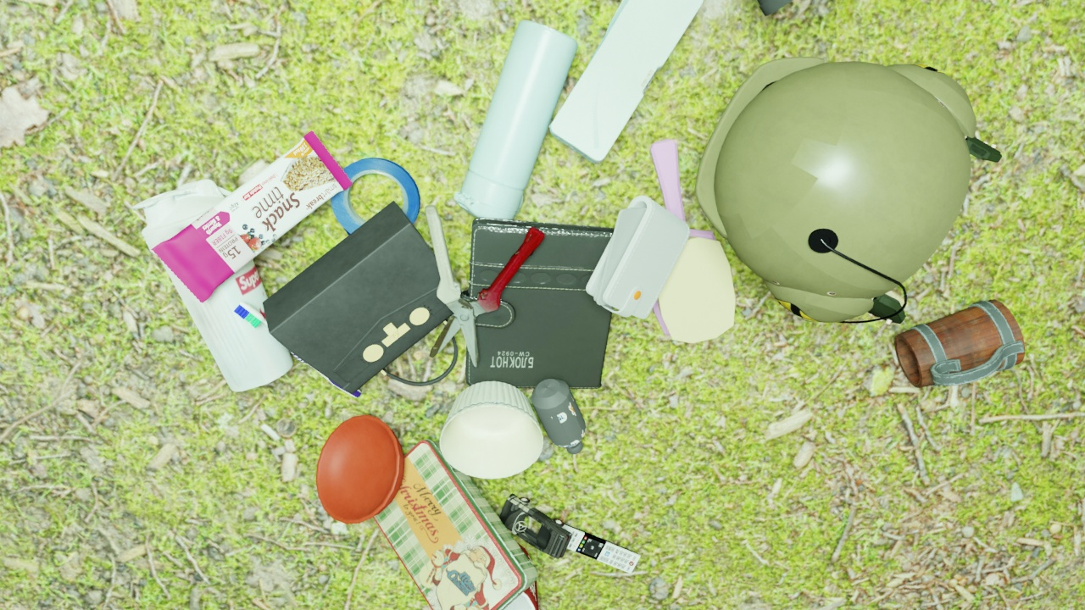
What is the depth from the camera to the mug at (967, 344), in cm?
87.7
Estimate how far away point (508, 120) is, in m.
0.78
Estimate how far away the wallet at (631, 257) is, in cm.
78.9
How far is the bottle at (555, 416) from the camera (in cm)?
90.0
